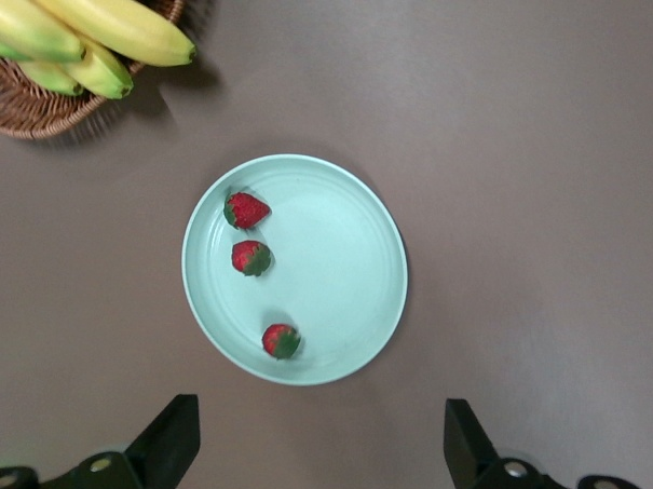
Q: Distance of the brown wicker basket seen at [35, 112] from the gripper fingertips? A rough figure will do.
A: 16 in
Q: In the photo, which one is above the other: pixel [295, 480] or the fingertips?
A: the fingertips
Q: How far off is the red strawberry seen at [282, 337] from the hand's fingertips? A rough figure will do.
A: 8 in
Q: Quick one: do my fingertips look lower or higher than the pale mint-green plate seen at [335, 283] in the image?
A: lower
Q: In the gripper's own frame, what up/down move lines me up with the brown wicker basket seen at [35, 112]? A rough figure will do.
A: 7 in up
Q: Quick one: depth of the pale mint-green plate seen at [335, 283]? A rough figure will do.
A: 15 in
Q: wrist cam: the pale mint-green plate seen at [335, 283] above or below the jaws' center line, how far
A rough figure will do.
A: 1 in up
